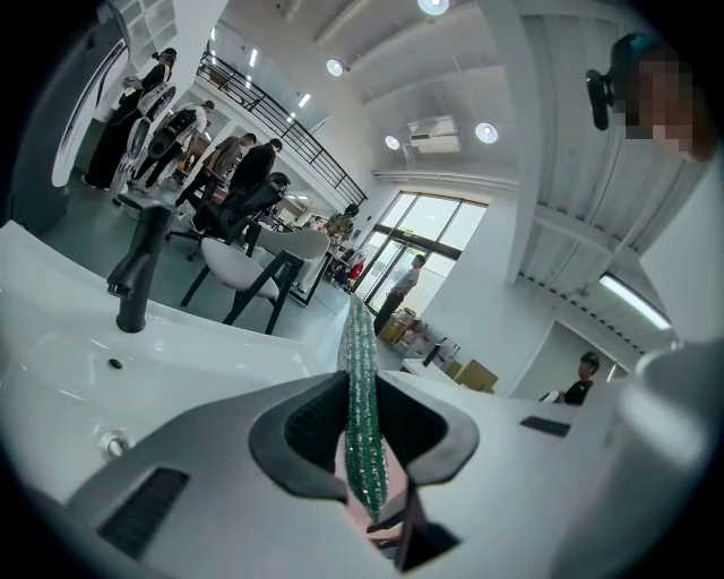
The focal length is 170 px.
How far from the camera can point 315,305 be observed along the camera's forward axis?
7.691ft

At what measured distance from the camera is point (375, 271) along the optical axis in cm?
496.8

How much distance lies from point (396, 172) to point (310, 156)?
9.013 feet

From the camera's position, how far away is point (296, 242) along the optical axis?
914mm

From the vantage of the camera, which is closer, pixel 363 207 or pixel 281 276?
pixel 281 276

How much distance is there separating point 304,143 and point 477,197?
4.95m

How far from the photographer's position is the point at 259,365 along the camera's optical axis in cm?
26.8

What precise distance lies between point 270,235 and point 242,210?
71.1 cm

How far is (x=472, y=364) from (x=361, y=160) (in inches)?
255.73

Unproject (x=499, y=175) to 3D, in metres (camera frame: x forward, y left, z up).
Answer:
(2.991, -3.377, 2.718)

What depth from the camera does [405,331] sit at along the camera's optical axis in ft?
10.21

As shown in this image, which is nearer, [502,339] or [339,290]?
[502,339]

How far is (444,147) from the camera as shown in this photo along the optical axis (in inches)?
137.67

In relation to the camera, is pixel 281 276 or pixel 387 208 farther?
pixel 387 208

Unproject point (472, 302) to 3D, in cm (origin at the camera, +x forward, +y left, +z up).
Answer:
(302.3, -222.9, -29.4)

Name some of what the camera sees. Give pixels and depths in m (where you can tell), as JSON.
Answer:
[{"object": "green sparkly scrubber", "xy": [359, 395], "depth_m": 0.091}, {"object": "black faucet", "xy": [135, 273]}]

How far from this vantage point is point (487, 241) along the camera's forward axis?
316.3 centimetres

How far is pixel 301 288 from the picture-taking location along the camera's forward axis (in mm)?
2369
